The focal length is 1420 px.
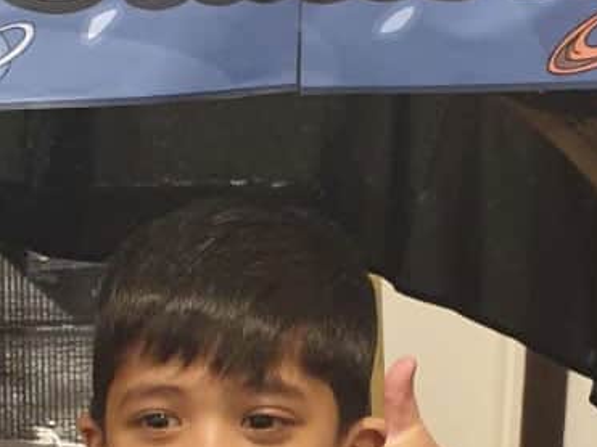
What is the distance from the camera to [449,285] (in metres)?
1.58

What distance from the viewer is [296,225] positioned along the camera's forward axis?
35.6 inches

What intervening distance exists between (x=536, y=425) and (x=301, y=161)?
75 cm

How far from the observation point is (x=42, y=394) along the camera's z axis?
1.52m

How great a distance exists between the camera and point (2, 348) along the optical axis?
152cm

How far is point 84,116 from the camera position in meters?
1.55

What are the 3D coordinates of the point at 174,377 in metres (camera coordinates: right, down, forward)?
(-0.07, 0.09, 0.80)

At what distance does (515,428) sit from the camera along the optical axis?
84.5 inches

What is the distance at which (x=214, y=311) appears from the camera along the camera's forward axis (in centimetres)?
81

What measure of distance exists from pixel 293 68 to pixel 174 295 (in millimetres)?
146

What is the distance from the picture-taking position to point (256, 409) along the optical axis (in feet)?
2.64

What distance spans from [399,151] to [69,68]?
810 millimetres

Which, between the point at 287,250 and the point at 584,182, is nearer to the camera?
the point at 287,250

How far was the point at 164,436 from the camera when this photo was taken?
2.61 ft

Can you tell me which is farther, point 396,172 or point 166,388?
point 396,172

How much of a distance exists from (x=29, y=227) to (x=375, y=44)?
2.58 feet

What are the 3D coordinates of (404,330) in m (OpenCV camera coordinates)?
(0.15, 0.15, 2.08)

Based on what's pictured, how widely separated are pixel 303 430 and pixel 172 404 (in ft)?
0.25

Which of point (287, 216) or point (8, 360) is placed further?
point (8, 360)

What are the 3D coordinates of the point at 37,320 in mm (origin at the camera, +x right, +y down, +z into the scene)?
(-282, 106, 1522)

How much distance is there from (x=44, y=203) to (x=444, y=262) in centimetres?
44
